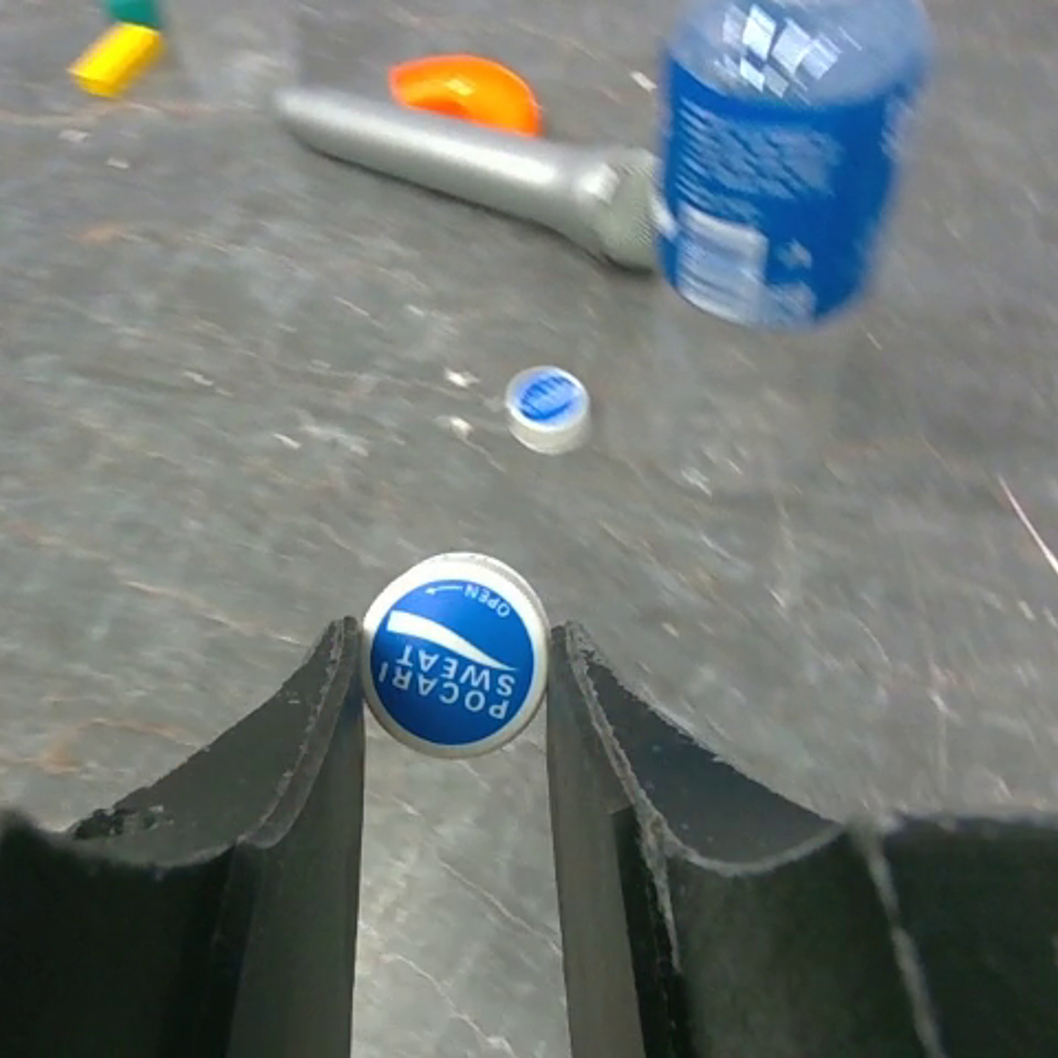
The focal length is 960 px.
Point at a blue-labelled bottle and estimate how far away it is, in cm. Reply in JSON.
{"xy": [796, 76], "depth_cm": 20.7}
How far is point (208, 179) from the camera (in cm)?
50.2
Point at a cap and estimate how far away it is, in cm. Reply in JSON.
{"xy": [452, 673], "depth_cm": 13.4}
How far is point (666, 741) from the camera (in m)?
0.095
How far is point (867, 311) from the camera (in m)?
0.382
